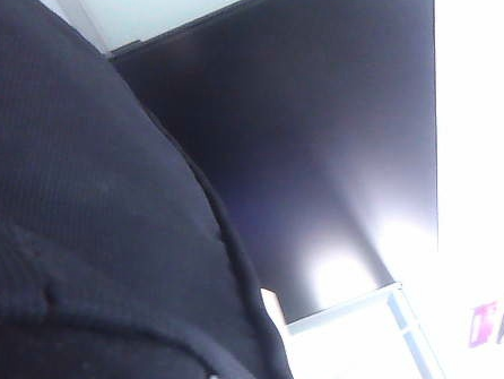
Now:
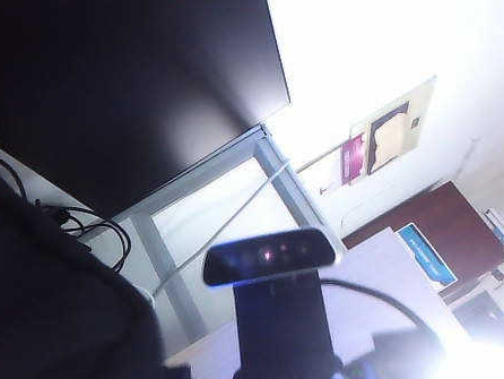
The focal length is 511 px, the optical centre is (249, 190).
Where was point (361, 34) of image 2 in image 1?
out of view
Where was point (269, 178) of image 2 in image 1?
[401, 330]
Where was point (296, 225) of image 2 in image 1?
out of view
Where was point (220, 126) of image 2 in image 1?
[370, 275]
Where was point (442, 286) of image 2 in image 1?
out of view
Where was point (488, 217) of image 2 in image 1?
out of view
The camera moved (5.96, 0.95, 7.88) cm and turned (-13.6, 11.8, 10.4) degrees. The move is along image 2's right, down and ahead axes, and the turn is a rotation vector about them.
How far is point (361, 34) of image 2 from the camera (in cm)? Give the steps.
Match in image 1: out of view, so can't triangulate
Depth ≈ 96.0 cm
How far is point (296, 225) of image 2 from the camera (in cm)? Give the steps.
Match in image 1: out of view, so can't triangulate
Depth ≈ 90.8 cm
